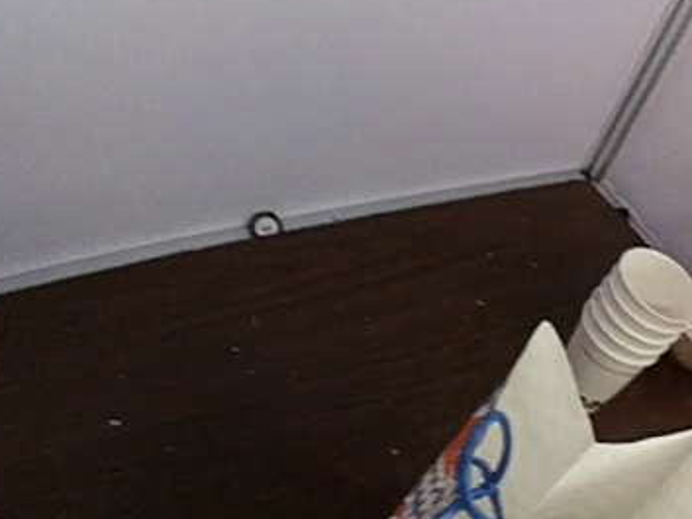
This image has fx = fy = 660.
Which of these two is further from the camera: the spot at pixel <289, 108>, the spot at pixel <295, 451>?

The spot at pixel <289, 108>, by depth.

What distance separates the spot at pixel <620, 328> from the spot at pixel <289, 108>?

It's about 39.2 cm.

Okay, the spot at pixel <177, 504> versus the spot at pixel <189, 298>: which one's closer to the camera?

Pretty sure it's the spot at pixel <177, 504>.

i need the depth for the spot at pixel <555, 367>

It's 31.9 cm away.

